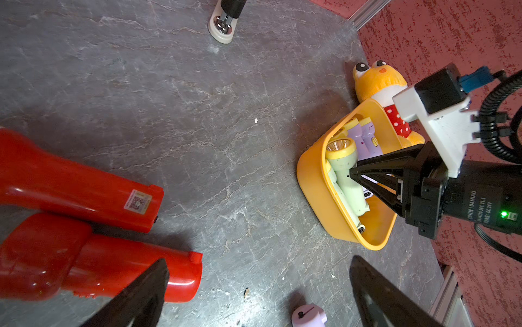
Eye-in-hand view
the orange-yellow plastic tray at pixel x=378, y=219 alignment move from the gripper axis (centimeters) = 18.8 to the right and 11.9 down
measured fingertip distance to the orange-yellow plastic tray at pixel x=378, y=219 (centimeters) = 27.3
